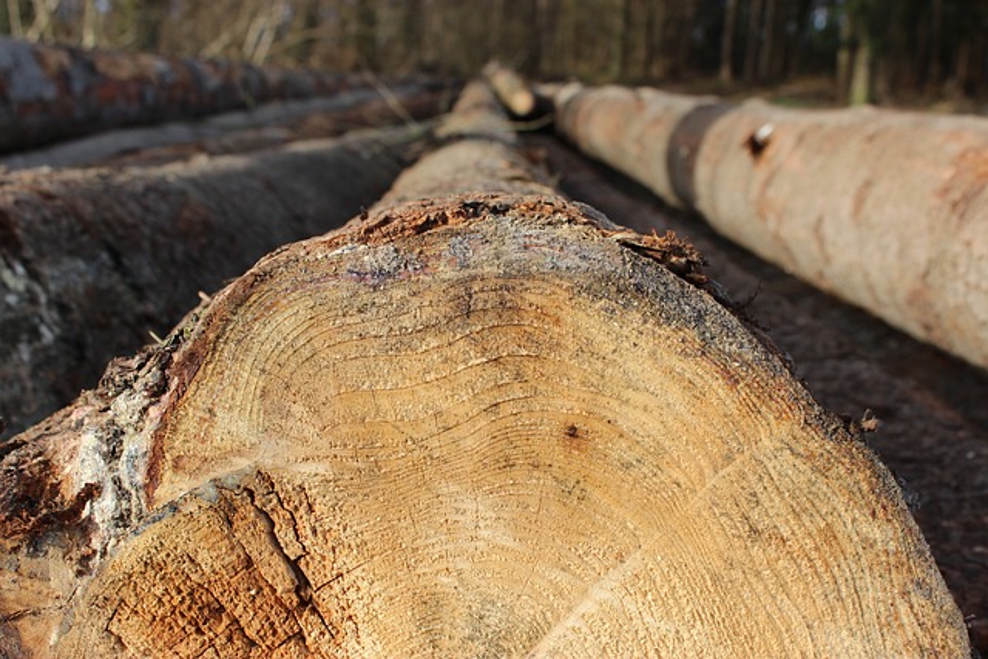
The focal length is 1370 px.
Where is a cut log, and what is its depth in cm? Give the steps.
Pixel: (823, 196)
Opposite edges: (564, 101), (987, 261)
Size in the image = sqrt((987 - 564)**2 + (261 - 101)**2) = 452 px
True size ~ 110.0 cm
Distance = focal length * true size / size in the image = 1370 * 110.0 / 452 = 333.4 cm
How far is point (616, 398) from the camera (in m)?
2.374
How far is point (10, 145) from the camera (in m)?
3.367
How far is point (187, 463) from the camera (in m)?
2.411
